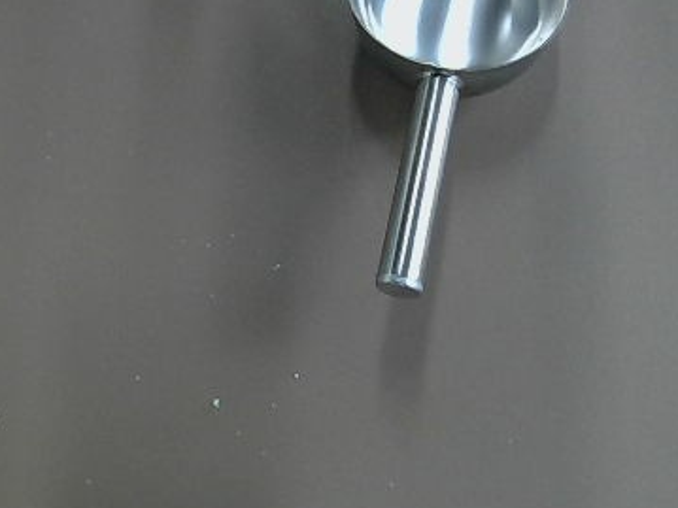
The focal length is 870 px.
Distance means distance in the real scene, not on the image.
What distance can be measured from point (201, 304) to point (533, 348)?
148mm

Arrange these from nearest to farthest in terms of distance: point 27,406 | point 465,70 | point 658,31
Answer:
1. point 465,70
2. point 27,406
3. point 658,31

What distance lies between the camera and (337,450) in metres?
0.378

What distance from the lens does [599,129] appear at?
0.403 meters

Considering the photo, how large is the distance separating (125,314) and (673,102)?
10.59 inches

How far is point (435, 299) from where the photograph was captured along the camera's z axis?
390 mm

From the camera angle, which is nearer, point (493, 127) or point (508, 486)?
point (508, 486)

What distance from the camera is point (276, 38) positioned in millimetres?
417

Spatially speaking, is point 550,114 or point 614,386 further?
point 550,114

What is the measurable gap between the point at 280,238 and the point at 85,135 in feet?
0.348

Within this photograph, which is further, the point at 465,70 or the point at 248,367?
the point at 248,367

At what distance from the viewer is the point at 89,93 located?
1.358 ft

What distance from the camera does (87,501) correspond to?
37.6 cm

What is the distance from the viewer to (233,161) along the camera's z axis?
1.330 feet

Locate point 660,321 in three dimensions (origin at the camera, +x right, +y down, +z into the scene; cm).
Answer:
(14.0, 3.0, 38.5)

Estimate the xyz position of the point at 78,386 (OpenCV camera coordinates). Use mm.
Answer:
(-115, 58, 386)

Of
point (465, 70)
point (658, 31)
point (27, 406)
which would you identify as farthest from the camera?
point (658, 31)

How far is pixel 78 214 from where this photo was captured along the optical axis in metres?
0.402

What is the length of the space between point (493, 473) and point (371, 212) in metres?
0.125

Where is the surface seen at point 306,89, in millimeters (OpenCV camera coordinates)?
(-15, -78, 411)

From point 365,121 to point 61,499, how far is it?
0.706ft

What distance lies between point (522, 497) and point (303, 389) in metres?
0.103

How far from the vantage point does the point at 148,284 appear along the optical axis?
39.5 centimetres
